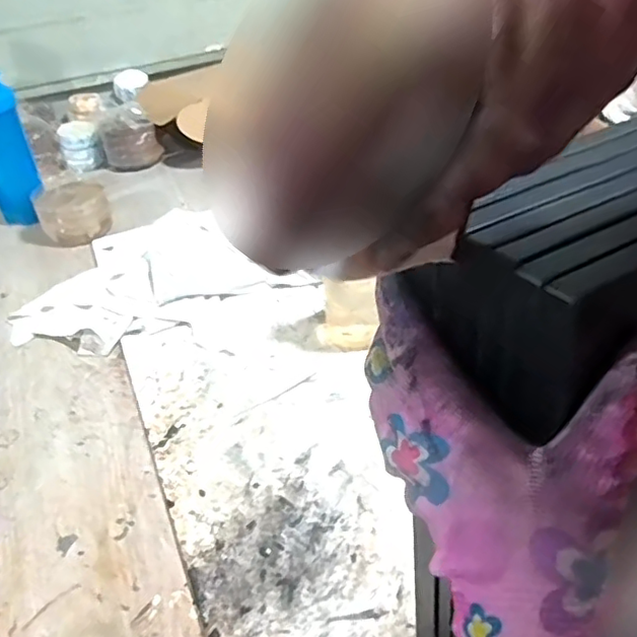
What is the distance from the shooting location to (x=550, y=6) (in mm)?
130

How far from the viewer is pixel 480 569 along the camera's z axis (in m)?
0.209

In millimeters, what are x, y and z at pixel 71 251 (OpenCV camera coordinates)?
(-375, -102, 909)

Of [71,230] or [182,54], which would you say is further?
[182,54]

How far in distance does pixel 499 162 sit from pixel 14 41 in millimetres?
1324

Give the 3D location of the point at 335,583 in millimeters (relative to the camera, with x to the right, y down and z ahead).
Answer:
(13, 210, 475)

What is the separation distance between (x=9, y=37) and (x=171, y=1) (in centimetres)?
34.1

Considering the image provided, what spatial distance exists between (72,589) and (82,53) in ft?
3.750

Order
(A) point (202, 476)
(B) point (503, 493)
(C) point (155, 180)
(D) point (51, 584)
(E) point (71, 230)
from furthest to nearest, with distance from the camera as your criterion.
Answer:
(C) point (155, 180), (E) point (71, 230), (A) point (202, 476), (D) point (51, 584), (B) point (503, 493)

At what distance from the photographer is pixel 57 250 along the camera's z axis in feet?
3.005

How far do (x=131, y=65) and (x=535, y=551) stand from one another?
1.374 m

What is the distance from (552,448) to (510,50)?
5.20 inches

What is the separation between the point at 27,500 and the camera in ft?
1.826

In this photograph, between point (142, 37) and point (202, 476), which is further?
point (142, 37)

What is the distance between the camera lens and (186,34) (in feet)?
4.412

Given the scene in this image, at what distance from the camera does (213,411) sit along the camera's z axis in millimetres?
633

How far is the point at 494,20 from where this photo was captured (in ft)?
0.433

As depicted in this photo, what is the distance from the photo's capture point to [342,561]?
0.492m

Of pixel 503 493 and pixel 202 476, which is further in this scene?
pixel 202 476

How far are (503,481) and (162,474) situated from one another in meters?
0.431

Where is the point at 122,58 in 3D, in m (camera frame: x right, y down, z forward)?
(-0.428, -0.567, 1.307)

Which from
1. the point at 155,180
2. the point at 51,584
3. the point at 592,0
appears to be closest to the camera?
the point at 592,0

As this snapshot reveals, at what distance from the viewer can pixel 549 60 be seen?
5.34 inches
